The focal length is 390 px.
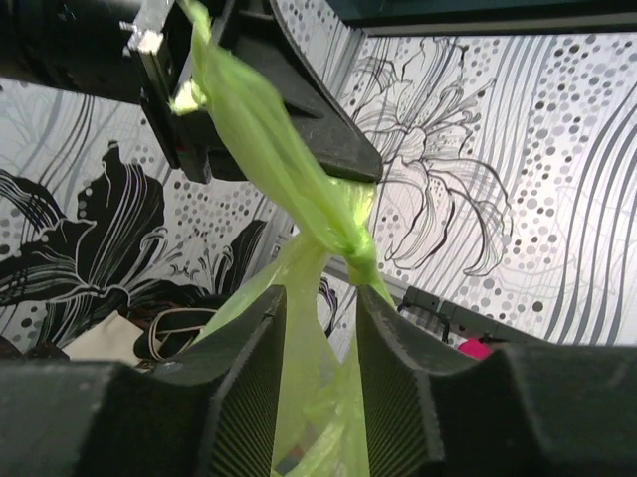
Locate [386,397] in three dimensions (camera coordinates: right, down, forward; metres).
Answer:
(0.016, 0.036, 0.090)

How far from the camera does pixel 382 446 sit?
0.097 meters

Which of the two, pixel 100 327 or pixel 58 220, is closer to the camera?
pixel 58 220

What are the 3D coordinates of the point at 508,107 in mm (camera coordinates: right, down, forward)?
(345, -250, 703)

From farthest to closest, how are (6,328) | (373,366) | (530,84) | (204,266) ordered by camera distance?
(204,266) → (530,84) → (6,328) → (373,366)

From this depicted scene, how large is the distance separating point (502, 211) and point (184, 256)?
2.048 feet

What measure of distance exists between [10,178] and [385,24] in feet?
9.407

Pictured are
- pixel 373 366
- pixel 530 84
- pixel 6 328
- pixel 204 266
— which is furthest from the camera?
pixel 204 266

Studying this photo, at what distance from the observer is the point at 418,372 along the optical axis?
0.064 meters

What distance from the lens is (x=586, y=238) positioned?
23.09 inches

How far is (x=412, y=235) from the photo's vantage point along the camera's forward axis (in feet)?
2.487

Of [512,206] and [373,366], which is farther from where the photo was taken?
[512,206]

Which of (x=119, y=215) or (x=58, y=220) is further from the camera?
(x=119, y=215)

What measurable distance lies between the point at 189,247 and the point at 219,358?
780mm

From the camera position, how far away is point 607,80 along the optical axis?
24.42 inches

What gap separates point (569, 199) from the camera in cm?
61.1

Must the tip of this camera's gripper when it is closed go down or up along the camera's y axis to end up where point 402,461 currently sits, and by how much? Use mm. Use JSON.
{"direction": "down", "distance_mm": 24}

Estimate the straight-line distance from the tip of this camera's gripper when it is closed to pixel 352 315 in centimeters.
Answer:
66.5

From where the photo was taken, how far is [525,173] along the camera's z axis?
2.166ft

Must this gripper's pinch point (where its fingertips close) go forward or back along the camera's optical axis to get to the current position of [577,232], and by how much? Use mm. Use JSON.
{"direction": "forward", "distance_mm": 446}

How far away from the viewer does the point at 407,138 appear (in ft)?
2.670

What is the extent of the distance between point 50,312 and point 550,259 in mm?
835

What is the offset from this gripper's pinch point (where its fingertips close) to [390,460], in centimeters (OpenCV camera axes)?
(1.6, 3.1, -6.3)

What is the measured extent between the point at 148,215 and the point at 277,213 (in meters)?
0.313

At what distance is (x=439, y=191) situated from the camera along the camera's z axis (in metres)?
0.745

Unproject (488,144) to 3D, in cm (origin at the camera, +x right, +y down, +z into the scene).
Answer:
(31.0, -18.4, 70.9)

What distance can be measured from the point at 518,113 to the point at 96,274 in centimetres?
81.4
